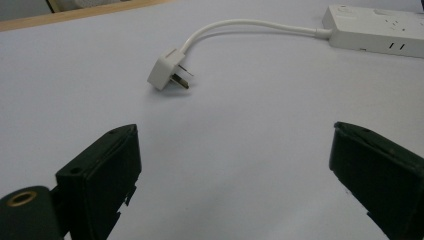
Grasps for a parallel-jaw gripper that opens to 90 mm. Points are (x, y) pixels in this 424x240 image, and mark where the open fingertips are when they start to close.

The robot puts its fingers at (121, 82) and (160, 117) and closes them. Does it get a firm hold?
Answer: No

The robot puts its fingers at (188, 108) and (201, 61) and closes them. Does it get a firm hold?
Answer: No

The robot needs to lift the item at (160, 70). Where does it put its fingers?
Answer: [[167, 103], [186, 58]]

